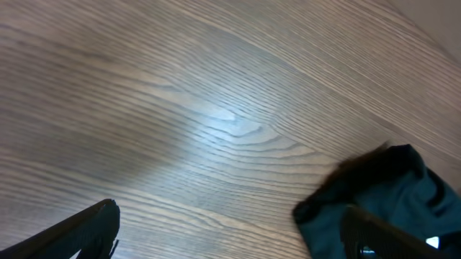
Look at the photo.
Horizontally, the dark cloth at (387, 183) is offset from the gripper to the right.
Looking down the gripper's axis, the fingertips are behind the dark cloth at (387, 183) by 19.6cm.
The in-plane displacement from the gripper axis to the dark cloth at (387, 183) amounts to 22.6cm to the right and 14.5cm down.
